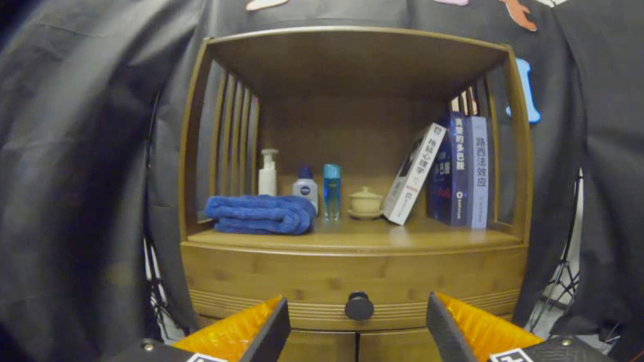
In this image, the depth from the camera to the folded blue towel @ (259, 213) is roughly 41.5 cm.
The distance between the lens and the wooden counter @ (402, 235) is 42.9 cm.
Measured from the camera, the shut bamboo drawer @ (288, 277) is 35.0 cm away.
